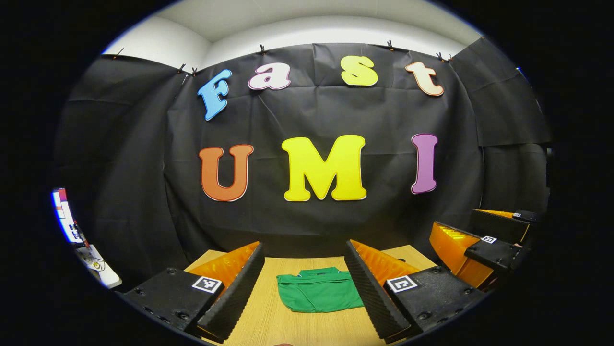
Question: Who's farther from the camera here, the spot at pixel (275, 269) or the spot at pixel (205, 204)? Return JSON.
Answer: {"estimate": "spot at pixel (205, 204)"}

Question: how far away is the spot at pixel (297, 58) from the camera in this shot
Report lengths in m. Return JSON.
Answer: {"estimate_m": 0.442}

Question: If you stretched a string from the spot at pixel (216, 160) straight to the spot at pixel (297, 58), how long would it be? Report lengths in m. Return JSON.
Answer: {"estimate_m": 0.555}

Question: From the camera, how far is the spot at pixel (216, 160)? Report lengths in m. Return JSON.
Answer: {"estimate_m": 0.510}

